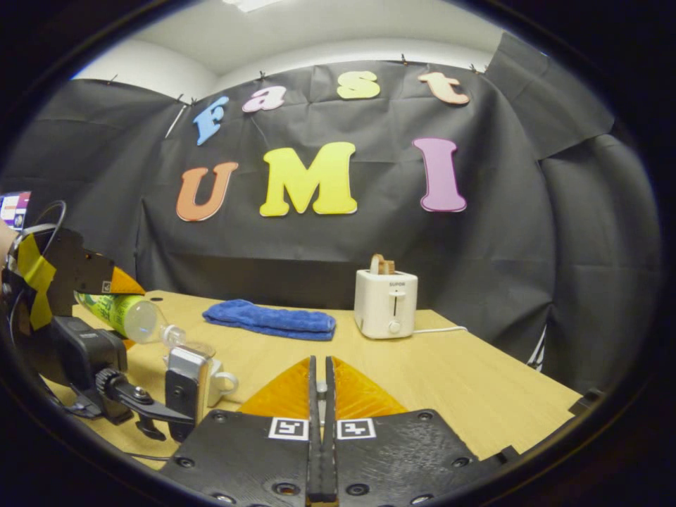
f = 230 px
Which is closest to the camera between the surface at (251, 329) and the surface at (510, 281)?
the surface at (251, 329)

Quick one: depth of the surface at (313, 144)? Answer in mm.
781 millimeters

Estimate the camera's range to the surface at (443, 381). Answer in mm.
273 millimeters

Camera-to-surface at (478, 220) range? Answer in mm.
631 millimeters

